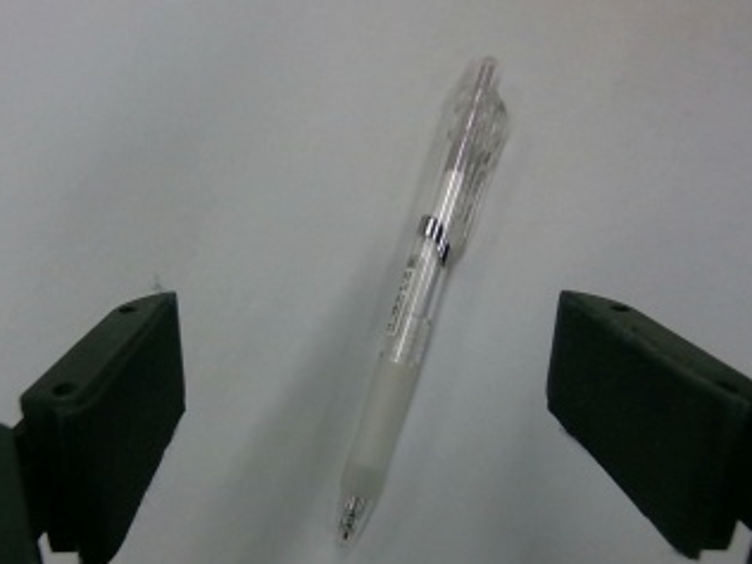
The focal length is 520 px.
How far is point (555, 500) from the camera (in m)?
0.147
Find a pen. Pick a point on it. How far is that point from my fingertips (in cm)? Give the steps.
Where the fingertips would meet: pixel (370, 320), depth ≈ 11.4 cm
Pen: pixel (474, 132), depth ≈ 16.2 cm
Ahead = object depth - fingertip depth = 16.2 - 11.4 = 4.8 cm
Right of the fingertips ≈ 3.7 cm
Down from the fingertips ≈ -5.6 cm
Straight-line distance = sqrt(ahead^2 + right^2 + down^2) = sqrt(4.8^2 + 3.7^2 + (-5.6)^2) = 8.3 cm
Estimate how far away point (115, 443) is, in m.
0.072
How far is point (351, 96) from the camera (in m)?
0.168
